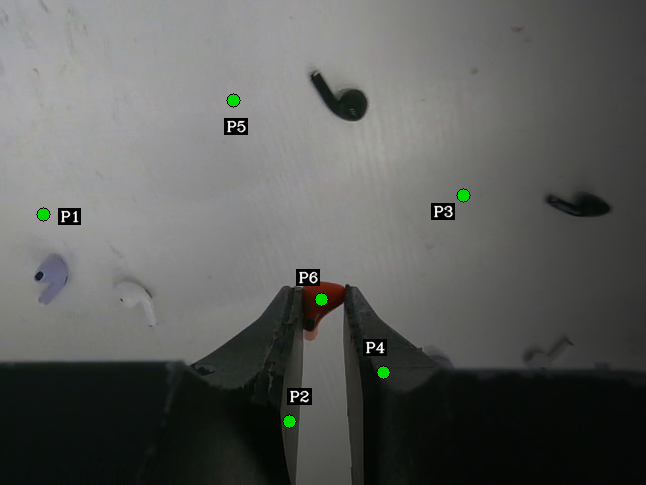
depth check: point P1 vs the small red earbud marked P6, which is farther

point P1

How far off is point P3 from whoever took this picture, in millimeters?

226 millimeters

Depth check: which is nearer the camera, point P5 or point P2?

point P2

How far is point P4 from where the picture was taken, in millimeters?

70 millimeters

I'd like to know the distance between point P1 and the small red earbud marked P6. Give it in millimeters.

177 millimeters

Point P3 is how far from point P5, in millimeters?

137 millimeters

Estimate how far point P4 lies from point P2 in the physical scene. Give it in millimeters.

42 millimeters

